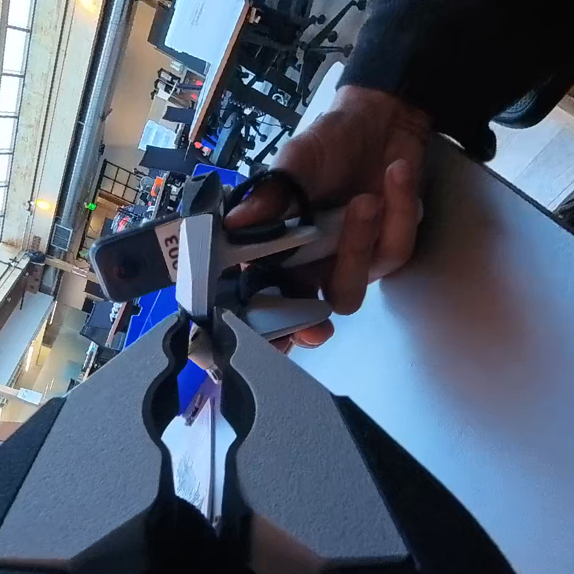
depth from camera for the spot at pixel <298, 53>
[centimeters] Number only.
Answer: 355.6
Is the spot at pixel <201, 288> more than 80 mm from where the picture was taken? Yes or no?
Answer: Yes.
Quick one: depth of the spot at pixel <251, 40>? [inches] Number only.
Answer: 114.9
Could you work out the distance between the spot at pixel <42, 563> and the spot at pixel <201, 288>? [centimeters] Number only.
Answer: 10.6
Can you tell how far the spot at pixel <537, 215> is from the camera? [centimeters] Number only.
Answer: 21.0
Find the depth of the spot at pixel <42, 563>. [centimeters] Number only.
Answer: 5.1
